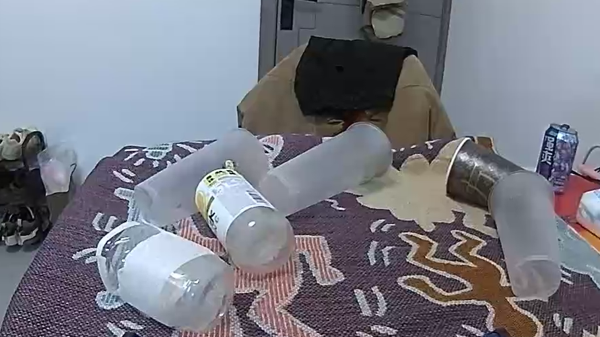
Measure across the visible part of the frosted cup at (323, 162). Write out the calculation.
Actual size ≈ 7.0 cm
Edge pixels: (314, 146), (339, 192)
Size in pixels = √((339 - 314)² + (192 - 146)²) = 52 px
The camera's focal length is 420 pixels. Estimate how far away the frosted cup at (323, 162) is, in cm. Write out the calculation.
Distance = focal length · actual size / size in pixels = 420 · 7.0 / 52 = 56.5 cm
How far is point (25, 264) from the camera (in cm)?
153.6
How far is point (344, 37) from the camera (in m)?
1.760
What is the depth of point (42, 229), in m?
1.654
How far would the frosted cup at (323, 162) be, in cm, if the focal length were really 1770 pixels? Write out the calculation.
Distance = focal length · actual size / size in pixels = 1770 · 7.0 / 52 = 238.3 cm
